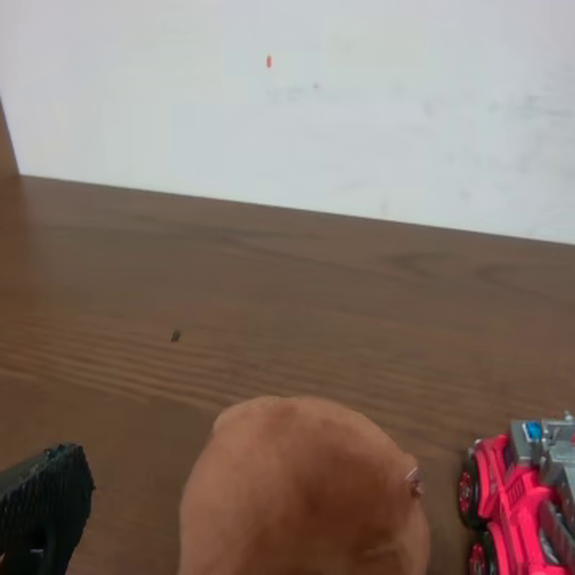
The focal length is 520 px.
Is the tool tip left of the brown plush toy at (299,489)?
no
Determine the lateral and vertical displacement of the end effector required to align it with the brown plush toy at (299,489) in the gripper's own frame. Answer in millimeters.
left by 10 millimeters, down by 84 millimeters
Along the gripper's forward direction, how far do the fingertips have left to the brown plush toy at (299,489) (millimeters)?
74 millimeters
